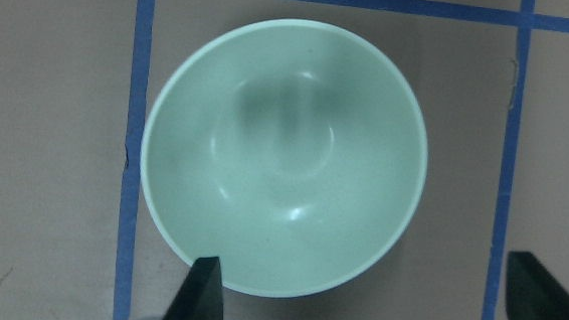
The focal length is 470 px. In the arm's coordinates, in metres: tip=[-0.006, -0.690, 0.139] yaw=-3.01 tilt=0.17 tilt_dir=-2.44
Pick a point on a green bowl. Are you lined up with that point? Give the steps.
Green bowl: pixel (285, 151)
Going straight down, the gripper lands at: (316, 185)
Gap right in the image ≈ -0.018 m
Gap up in the image ≈ 0.023 m
Image right, in the arm's axes = (cos(yaw), sin(yaw)) = (cos(-3.01), sin(-3.01)) = (-0.991, -0.131)
Image up, in the arm's axes = (-sin(yaw), cos(yaw)) = (0.131, -0.991)
Move = gap right × image right + gap up × image up = -0.018 × (-0.991, -0.131) + 0.023 × (0.131, -0.991) = (0.021, -0.020) m
Goal = tip + move = (-0.006, -0.690) + (0.021, -0.020) = (0.015, -0.710) m
Distance to move = √(0.021² + (-0.020)²) = 0.029 m
Lined up (within 0.02 m)? 0.029 ≥ 0.02, so no
